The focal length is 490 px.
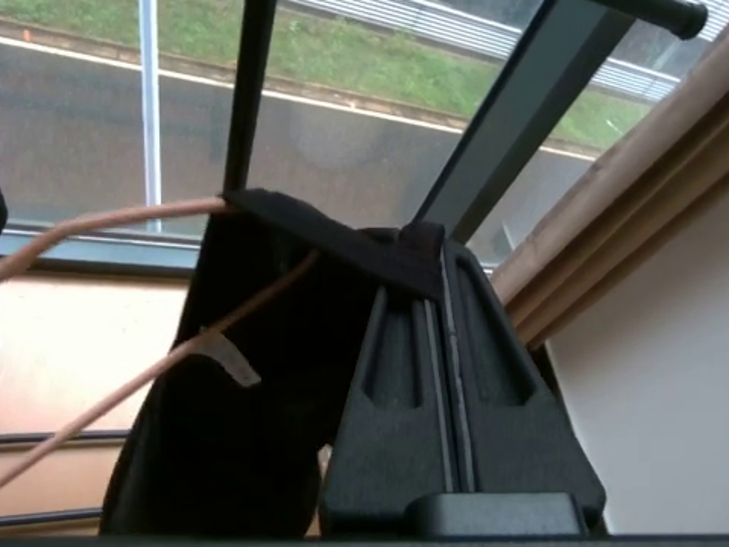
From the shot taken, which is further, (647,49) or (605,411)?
(605,411)

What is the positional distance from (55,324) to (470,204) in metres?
0.956

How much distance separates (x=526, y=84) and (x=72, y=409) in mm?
1117

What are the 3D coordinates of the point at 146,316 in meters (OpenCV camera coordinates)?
(-0.521, 0.103, 1.222)

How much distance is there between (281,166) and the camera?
1.192 metres

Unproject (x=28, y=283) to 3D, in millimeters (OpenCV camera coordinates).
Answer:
(-762, 22, 1164)

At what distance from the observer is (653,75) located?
0.895 metres

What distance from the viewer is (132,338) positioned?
3.891 ft

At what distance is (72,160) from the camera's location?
3.557 feet

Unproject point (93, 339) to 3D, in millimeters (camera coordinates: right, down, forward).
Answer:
(-610, 149, 1153)

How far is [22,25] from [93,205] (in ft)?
1.478

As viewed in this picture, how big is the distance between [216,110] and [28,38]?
1.078ft

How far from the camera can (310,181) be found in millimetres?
1246

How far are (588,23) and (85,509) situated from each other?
124.6cm

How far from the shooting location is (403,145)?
1.161 metres

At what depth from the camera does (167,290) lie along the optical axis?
127.4 centimetres

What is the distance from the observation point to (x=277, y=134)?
1.107 m

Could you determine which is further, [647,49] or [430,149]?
[430,149]

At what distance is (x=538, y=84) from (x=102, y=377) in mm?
1076

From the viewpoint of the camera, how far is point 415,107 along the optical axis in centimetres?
107.5
